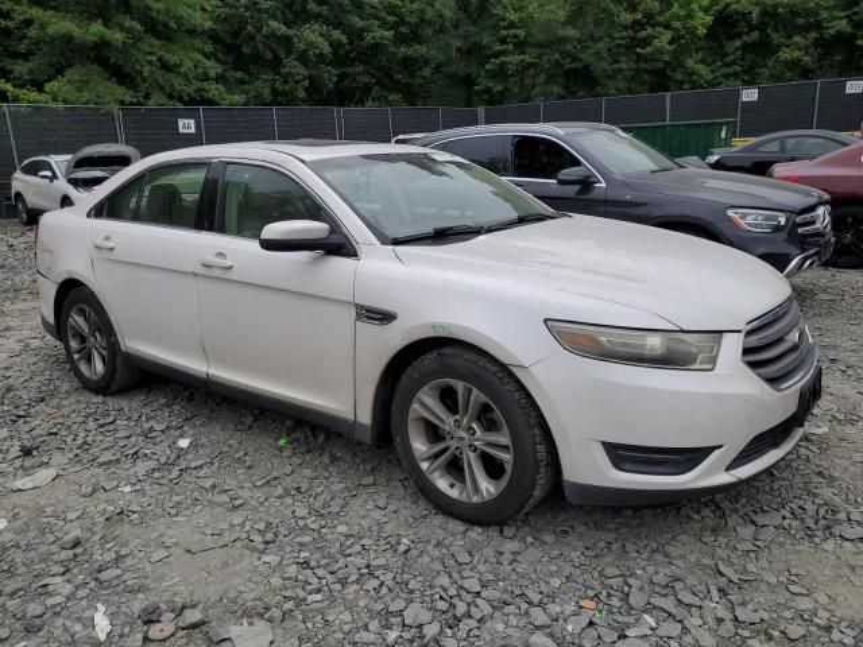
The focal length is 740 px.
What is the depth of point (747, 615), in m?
2.564
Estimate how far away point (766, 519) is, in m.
3.133
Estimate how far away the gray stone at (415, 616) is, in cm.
263.3
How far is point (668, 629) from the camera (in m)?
2.516
